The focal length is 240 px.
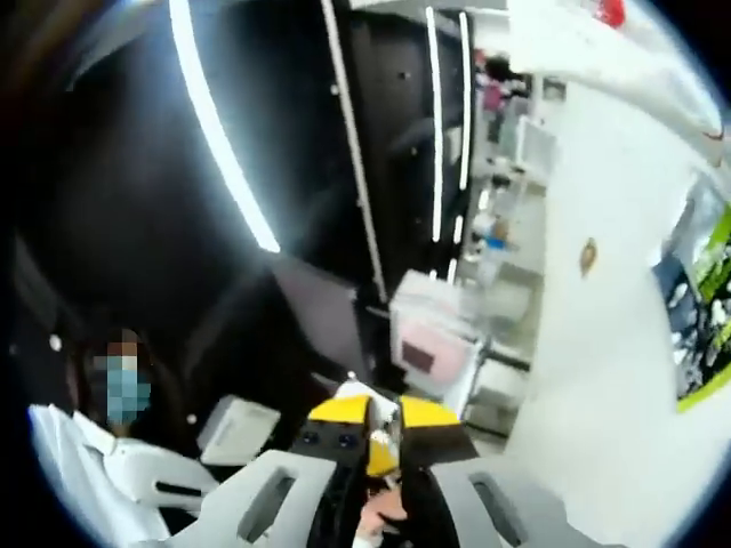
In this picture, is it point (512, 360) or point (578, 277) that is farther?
point (512, 360)

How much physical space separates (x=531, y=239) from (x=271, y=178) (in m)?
2.689

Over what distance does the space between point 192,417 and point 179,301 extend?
1.326m

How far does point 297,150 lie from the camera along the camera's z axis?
2052 mm

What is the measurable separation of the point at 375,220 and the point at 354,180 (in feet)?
2.657

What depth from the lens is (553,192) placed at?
0.650 metres

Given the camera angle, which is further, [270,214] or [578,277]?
[270,214]

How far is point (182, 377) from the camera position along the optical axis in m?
1.638

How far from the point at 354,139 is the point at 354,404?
9.890 ft

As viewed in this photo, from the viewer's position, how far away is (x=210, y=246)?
1661 mm

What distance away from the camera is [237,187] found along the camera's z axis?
1.341 metres

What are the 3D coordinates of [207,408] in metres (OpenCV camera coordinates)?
(-1.939, 1.388, 1.952)

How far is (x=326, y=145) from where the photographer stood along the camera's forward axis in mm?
2297

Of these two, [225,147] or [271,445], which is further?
[271,445]

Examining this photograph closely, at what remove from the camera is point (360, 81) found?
2191 mm

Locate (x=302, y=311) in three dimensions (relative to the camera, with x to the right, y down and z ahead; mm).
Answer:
(-276, 93, 832)

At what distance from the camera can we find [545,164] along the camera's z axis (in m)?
1.170

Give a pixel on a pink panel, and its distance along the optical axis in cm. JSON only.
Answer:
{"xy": [440, 338], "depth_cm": 60.7}
